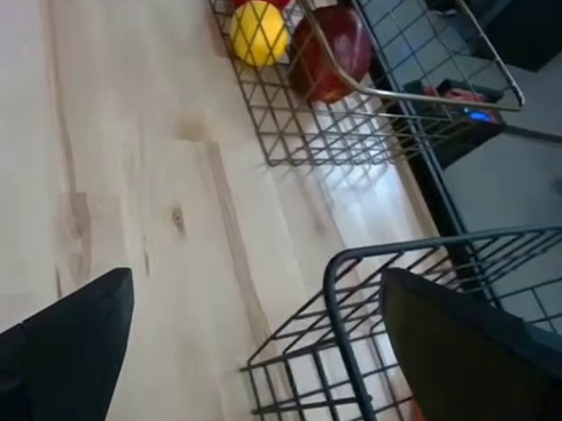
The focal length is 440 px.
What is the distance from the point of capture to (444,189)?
1.548ft

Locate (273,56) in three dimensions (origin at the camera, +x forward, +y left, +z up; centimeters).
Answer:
(39.9, 0.8, 13.9)

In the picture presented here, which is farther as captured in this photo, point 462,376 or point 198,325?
point 198,325

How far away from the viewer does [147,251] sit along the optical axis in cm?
27.9

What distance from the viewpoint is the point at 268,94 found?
1.367ft

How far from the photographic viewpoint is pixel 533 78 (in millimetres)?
3298

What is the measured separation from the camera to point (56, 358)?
0.06m

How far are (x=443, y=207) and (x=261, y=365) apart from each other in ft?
0.89

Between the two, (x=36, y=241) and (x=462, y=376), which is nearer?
(x=462, y=376)

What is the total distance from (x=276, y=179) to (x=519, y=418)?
311 millimetres

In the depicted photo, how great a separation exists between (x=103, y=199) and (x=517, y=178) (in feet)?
8.76

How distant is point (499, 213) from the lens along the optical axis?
2277 mm

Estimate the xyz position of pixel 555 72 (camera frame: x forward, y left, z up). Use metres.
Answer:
(3.615, -2.088, 1.054)

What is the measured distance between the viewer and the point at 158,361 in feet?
0.83

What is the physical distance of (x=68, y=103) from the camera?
0.970 feet

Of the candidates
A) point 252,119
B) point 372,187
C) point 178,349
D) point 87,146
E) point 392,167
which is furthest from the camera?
point 392,167

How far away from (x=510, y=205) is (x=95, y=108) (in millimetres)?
2451

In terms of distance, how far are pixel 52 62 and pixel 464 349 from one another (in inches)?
12.88

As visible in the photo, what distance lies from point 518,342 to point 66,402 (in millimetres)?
73

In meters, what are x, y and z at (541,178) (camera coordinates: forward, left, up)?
(2.706, -1.488, 0.184)

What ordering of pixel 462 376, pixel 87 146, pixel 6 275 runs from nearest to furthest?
pixel 462 376 < pixel 6 275 < pixel 87 146

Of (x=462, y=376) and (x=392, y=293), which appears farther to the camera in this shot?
(x=392, y=293)

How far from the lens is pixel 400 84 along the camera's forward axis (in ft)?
1.72
